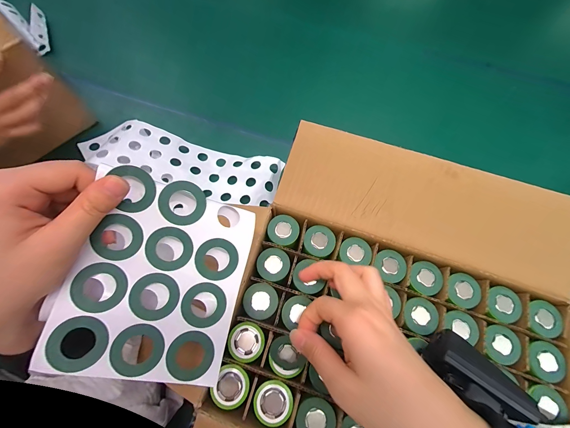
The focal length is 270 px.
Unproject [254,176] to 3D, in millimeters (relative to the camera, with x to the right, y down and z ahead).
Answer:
(-52, -64, 448)

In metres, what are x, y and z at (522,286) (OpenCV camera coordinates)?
(0.226, 0.069, 0.253)

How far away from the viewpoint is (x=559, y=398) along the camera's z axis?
0.23 m

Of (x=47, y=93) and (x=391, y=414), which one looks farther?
(x=47, y=93)

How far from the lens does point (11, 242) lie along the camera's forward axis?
144 millimetres

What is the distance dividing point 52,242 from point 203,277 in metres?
0.09

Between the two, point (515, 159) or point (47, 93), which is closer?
point (47, 93)

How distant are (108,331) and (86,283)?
0.03m

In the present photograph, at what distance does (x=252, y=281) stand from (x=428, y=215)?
18.7cm

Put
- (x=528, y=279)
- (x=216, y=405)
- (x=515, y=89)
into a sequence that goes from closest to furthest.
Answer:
(x=216, y=405)
(x=528, y=279)
(x=515, y=89)

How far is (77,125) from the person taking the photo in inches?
19.88

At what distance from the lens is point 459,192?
0.26 m

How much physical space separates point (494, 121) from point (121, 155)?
0.75 meters

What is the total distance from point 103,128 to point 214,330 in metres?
0.47

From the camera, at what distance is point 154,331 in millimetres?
181

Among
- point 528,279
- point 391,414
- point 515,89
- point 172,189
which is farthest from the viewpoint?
point 515,89

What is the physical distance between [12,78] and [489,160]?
0.87 meters

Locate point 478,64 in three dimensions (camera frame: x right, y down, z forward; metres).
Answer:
(0.432, -0.335, 0.594)

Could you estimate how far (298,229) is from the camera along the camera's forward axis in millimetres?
275

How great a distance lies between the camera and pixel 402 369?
0.528ft

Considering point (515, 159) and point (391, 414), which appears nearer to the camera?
point (391, 414)

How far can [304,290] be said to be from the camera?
0.26m

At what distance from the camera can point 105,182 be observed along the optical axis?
0.531ft
